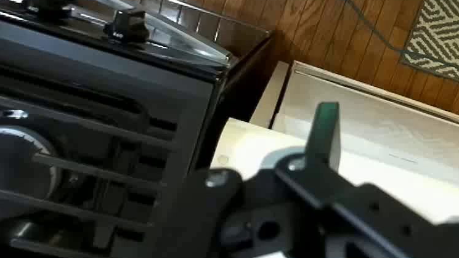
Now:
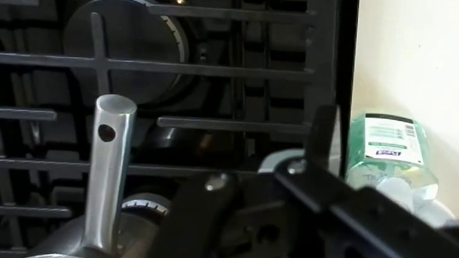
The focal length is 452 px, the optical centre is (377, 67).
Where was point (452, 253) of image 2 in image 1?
on the gripper
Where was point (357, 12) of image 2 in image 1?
hidden
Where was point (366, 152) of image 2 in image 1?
out of view
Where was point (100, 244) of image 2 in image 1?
out of view
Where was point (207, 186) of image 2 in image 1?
on the gripper
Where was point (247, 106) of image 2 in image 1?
[96, 236]
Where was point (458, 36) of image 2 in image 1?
hidden
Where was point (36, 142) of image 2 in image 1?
out of view
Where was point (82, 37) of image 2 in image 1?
out of view
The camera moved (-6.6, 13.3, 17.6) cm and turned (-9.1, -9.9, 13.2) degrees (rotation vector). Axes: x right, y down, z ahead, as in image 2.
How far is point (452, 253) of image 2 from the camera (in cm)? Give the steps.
In image 1: it moves with the camera, so can't triangulate
Depth by eye ~ 7.7 cm
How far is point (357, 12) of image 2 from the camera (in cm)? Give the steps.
In image 1: hidden, so can't triangulate
Depth by eye ~ 41.4 cm
